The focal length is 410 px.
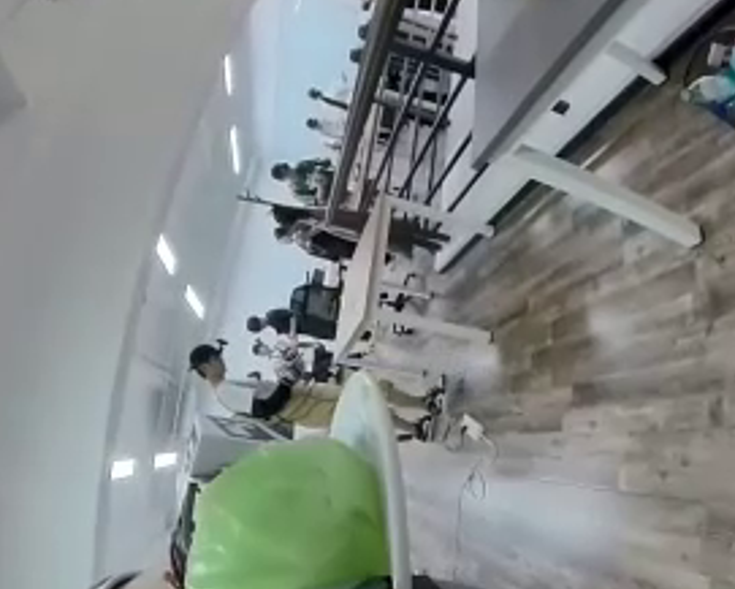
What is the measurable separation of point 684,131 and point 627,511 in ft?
4.048

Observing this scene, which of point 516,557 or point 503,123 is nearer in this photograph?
point 503,123

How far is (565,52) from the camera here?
1.972 ft

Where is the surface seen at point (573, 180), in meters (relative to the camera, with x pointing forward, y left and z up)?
(0.911, -0.477, 0.284)

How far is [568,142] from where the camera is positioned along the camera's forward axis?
67.77 inches

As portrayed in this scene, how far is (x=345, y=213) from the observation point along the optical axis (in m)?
3.217

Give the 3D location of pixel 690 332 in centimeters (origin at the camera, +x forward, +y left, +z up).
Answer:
(96.0, -90.4, -6.8)

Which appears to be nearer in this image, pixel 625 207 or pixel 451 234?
pixel 625 207

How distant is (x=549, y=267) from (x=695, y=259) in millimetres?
805

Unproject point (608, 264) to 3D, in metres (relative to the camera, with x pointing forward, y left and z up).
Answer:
(1.393, -0.886, 0.140)

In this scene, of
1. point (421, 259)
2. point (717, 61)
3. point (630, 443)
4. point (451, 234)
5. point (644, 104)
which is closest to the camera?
point (717, 61)

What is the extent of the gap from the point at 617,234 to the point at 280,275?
379.3 cm

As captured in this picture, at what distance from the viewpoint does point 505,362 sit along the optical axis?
6.537 feet

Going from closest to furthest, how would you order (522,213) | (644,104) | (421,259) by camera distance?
1. (644,104)
2. (522,213)
3. (421,259)

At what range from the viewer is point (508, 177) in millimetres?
2215

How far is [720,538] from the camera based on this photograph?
66.6cm

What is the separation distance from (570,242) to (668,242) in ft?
1.822

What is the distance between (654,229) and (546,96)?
0.582 meters

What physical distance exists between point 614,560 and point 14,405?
12.470ft

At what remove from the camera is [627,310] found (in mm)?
1239

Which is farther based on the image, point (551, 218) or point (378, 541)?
point (551, 218)

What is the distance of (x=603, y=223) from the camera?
1.470 metres

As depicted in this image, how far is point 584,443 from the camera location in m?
1.272
